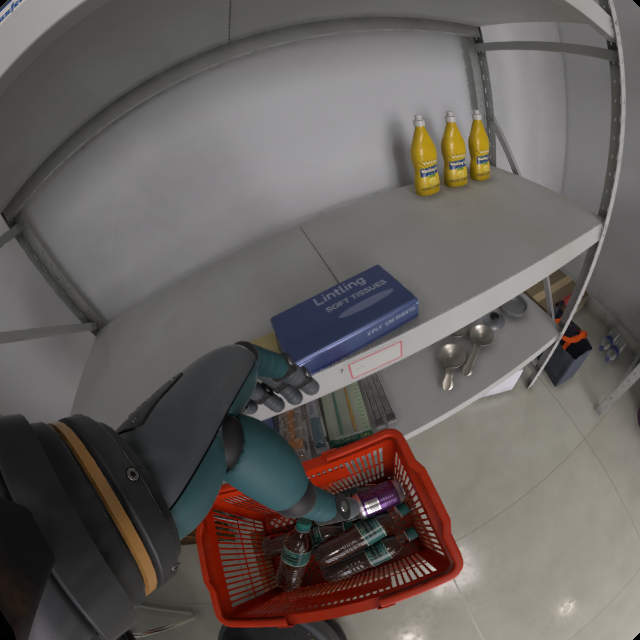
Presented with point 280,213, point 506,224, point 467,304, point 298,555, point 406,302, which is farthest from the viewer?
point 280,213

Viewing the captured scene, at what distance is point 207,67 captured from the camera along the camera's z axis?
0.367 m

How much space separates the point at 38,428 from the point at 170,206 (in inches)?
29.12

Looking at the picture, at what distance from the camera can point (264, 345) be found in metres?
0.421

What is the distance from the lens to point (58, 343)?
69.6 cm

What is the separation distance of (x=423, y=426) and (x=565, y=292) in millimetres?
1294

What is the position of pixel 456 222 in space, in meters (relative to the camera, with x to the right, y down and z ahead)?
(0.305, -0.218, 0.523)

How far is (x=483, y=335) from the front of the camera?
807 mm

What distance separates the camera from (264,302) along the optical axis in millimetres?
507

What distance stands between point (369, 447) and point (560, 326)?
860 millimetres

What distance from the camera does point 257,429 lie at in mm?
92

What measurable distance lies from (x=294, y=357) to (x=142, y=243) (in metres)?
0.622

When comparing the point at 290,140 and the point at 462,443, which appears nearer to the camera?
the point at 290,140

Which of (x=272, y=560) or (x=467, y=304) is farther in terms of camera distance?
(x=272, y=560)

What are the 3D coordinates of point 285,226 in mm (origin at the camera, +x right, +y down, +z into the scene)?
(-102, -275, 758)

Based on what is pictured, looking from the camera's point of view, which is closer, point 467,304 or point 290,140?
point 467,304

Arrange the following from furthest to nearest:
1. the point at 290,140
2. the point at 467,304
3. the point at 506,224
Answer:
the point at 290,140 > the point at 506,224 > the point at 467,304

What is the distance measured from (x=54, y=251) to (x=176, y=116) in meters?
0.548

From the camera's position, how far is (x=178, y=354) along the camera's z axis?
0.477 meters

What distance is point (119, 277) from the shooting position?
668mm

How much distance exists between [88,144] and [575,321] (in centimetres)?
223.9

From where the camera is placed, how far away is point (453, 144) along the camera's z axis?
1.820 ft

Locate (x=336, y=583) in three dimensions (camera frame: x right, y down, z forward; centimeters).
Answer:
(3.7, 59.7, 40.2)
